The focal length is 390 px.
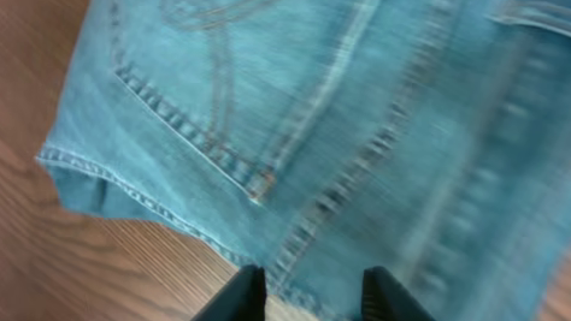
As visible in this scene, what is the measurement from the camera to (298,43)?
0.647 feet

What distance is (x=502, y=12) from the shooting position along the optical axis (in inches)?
6.78

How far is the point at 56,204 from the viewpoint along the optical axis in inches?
12.91

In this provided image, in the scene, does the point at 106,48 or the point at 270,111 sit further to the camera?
the point at 106,48

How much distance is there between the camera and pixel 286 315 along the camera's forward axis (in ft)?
0.854

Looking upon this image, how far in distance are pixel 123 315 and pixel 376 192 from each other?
9.15 inches

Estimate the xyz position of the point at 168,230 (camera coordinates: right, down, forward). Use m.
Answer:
(-0.084, 0.050, 0.290)

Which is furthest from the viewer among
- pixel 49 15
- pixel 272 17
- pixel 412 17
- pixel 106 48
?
pixel 49 15

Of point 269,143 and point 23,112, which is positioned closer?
point 269,143

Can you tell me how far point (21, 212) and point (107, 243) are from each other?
0.094 meters

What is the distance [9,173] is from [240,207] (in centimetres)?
25.4

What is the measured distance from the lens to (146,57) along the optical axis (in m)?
0.219

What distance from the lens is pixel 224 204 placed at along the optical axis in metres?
0.206

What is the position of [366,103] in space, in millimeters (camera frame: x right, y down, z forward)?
(40, -27, 186)

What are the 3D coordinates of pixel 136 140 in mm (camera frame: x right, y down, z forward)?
(-83, -12, 226)

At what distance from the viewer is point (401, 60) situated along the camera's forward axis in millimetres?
181

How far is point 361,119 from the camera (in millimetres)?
186

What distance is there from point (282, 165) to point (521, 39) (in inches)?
5.04

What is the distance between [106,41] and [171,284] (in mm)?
171

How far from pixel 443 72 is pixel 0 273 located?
1.287 ft

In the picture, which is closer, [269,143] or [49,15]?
[269,143]

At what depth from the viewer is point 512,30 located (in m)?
0.172

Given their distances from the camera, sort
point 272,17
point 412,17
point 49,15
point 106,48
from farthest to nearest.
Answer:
point 49,15, point 106,48, point 272,17, point 412,17
